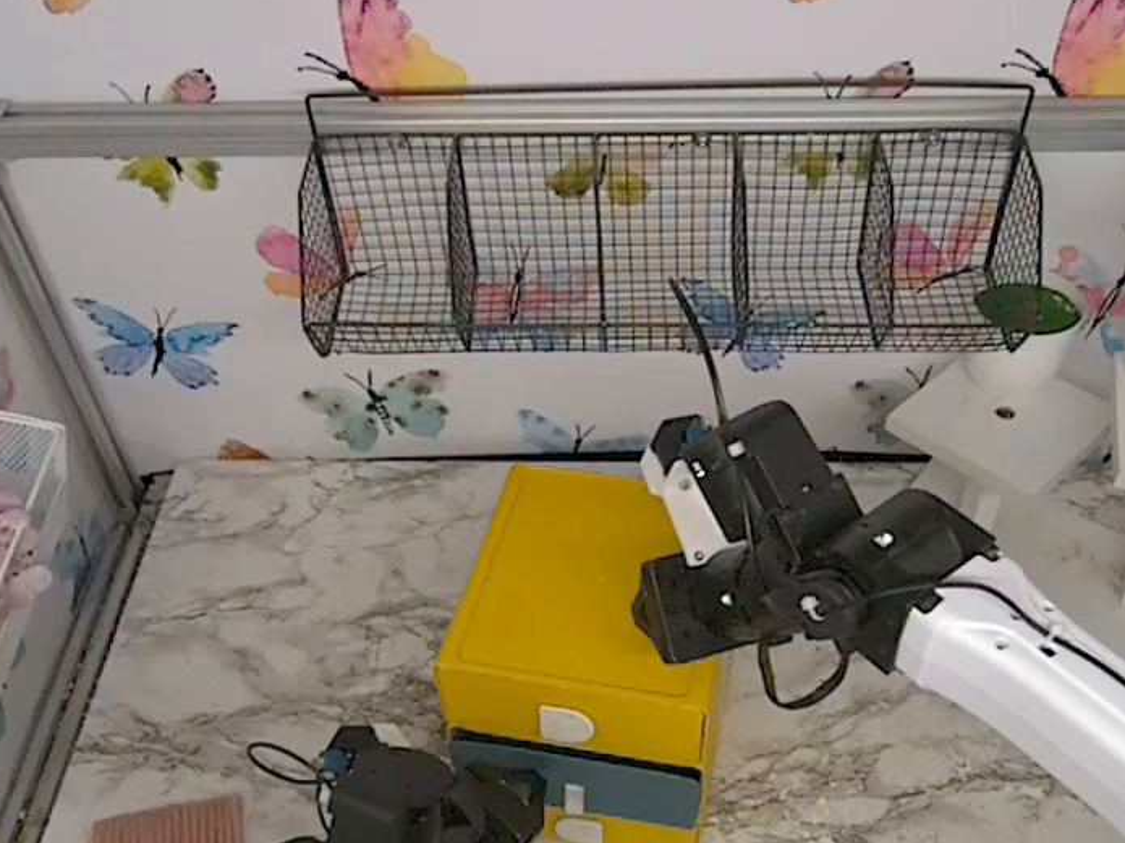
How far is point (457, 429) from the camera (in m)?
1.257
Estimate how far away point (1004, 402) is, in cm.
107.7
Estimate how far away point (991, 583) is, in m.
0.577
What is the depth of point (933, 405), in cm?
108.6
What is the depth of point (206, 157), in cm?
100.1
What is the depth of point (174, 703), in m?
1.082
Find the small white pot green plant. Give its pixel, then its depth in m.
(1027, 324), 1.041 m
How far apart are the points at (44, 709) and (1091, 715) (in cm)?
95.1
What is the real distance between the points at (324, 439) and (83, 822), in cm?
45.3
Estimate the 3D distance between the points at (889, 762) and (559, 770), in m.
0.314
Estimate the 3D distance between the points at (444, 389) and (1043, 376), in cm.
56.7
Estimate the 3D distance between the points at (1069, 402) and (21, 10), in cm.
88.8
